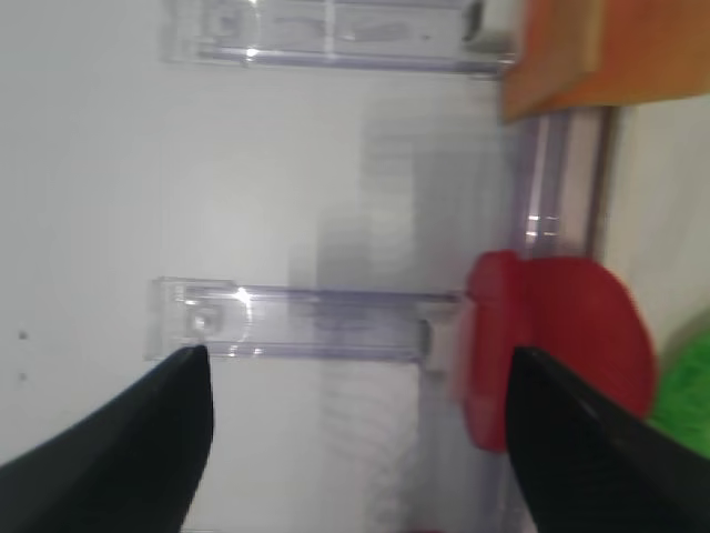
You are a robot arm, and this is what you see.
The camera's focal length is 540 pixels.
distance camera the spot at (113,52)
1: 0.068 m
2: 0.247 m
3: 0.129 m
4: 0.473 m
2
Along the viewing direction, how far away is the spot at (549,241)?
1: 0.846 m
2: 0.255 m
3: 0.465 m
4: 1.542 m
2
The spot at (310,388) — depth?
1: 0.032 m
2: 0.129 m
3: 0.259 m
4: 0.064 m
3
